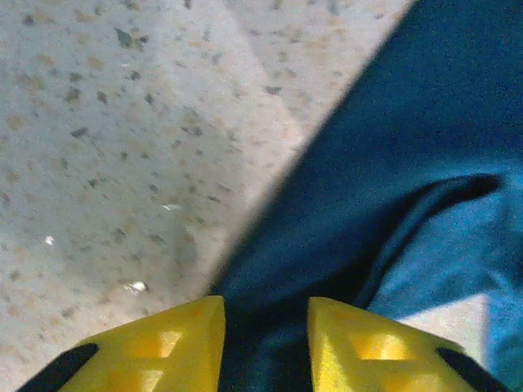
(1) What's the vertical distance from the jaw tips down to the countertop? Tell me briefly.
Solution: The tips are 1.9 cm up.
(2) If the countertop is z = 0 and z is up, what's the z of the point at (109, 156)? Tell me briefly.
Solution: Its height is 0.0 cm.
